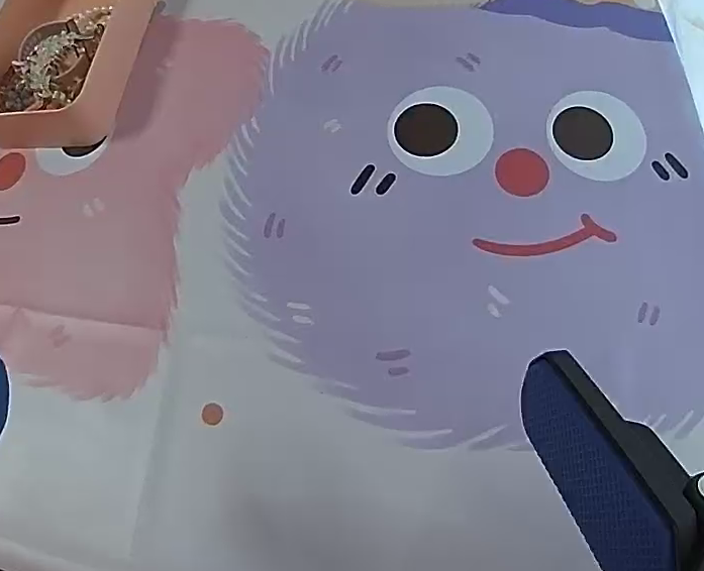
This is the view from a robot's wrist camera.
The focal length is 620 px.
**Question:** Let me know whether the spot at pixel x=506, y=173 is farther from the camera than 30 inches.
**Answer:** No.

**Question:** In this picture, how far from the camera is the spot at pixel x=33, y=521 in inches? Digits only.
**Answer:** 12.7

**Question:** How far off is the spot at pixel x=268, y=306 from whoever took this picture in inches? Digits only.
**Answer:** 14.1

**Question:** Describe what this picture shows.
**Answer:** A dark blue and black gripper finger reaches over a pale cloth printed with fuzzy pink and purple cartoon characters, with a peach tray of beaded jewelry in the top left corner.

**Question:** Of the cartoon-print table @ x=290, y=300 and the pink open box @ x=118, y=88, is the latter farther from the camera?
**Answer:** Yes.

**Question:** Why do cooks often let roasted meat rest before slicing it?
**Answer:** Resting helps the meat keep more of its juices when it is cut.

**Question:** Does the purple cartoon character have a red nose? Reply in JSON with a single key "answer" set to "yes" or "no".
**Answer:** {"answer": "yes"}

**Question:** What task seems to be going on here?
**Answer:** Possibly handling or sorting beaded jewelry

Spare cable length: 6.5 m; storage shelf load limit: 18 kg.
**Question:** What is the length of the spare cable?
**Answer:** 6.5 m

